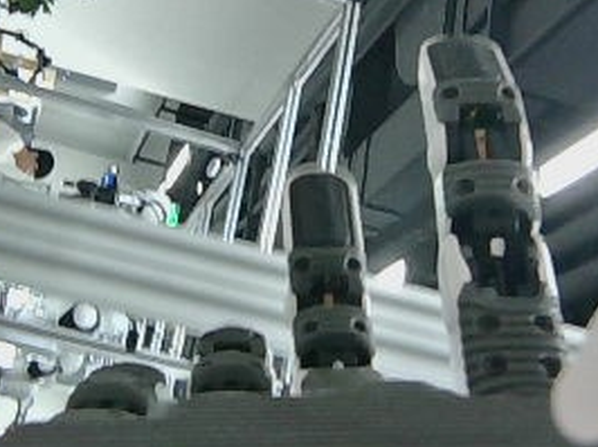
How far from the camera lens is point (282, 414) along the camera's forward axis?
0.381ft

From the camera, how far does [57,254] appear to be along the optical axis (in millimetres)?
658

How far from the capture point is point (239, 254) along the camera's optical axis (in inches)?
27.45

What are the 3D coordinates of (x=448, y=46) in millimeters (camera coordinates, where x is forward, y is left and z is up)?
(240, -35, 41)

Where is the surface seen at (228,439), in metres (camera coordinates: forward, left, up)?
(0.112, 0.007, -0.023)

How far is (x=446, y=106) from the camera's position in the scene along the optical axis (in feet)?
0.78

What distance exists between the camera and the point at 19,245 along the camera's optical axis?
65.1cm

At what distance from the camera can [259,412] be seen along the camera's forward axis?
11.7 centimetres

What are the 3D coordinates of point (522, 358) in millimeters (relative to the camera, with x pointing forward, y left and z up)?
(183, -38, -23)

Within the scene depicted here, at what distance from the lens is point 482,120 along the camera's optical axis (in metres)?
0.23

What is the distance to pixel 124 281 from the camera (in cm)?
66.7

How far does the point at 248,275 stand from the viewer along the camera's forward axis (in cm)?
69.4

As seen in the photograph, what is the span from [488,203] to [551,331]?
35 mm
